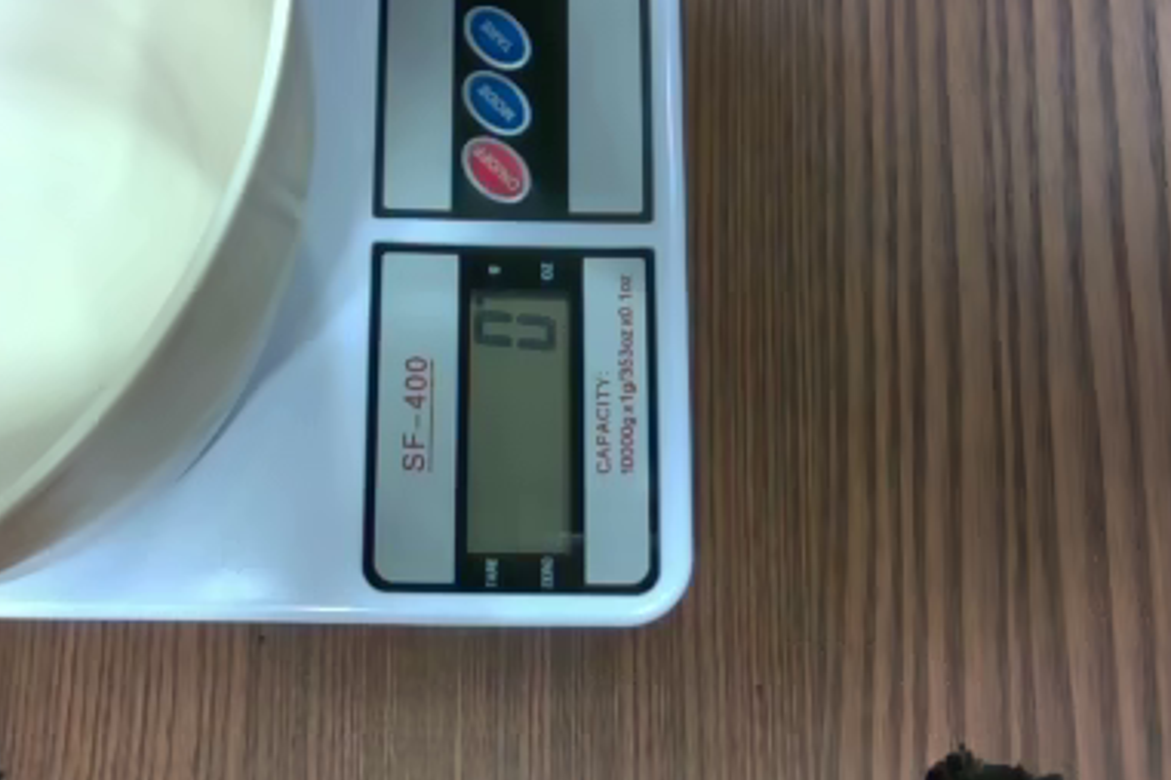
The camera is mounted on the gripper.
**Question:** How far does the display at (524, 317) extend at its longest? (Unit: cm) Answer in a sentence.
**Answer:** The span of the display at (524, 317) along its longest direction is 5.1 cm.

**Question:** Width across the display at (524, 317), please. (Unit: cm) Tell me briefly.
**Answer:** Measured across, the display at (524, 317) comes to 1.9 cm.

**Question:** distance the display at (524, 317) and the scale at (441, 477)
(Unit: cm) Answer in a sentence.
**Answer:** A straight line from the display at (524, 317) to the scale at (441, 477) would be 3.5 cm long.

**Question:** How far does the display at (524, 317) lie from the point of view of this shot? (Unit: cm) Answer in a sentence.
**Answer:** In camera coordinates, the display at (524, 317) has a depth of 19.5 cm.

